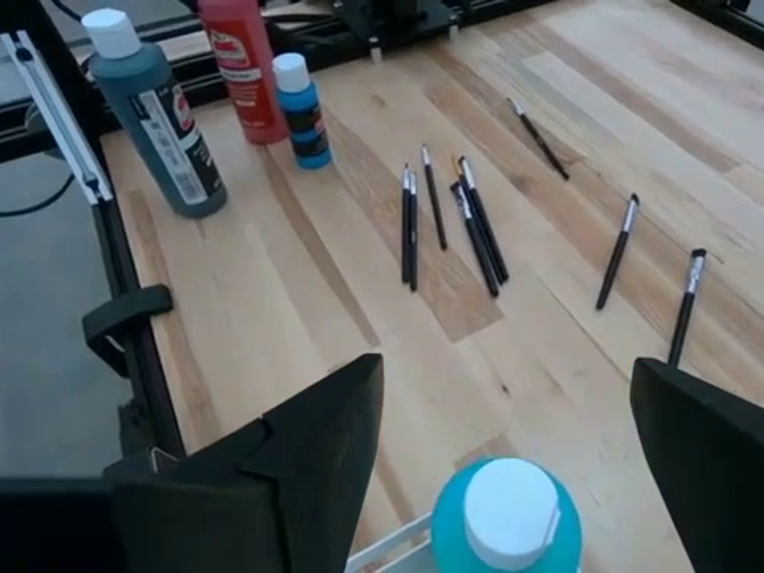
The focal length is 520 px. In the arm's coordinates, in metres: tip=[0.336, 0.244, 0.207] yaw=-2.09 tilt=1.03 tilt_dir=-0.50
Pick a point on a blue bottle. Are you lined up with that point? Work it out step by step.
Blue bottle: pixel (506, 510)
Going straight down, the gripper lands at: (504, 469)
Offset right in the picture ~ 0.000 m
Offset up in the picture ~ -0.012 m
Picture right, in the arm's axes = (cos(yaw), sin(yaw)) = (cos(-2.09), sin(-2.09)) = (-0.496, -0.868)
Picture up, in the arm's axes = (-sin(yaw), cos(yaw)) = (0.868, -0.496)
Move = offset right * picture right + offset up * picture up = 0.000 * (-0.496, -0.868) + (-0.012) * (0.868, -0.496) = (-0.010, 0.006) m
Target = tip + move = (0.336, 0.244) + (-0.010, 0.006) = (0.326, 0.250) m
Length of the move = sqrt((-0.010)**2 + 0.006**2) = 0.012 m
Lined up (within 0.02 m)? 0.012 < 0.02, so yes
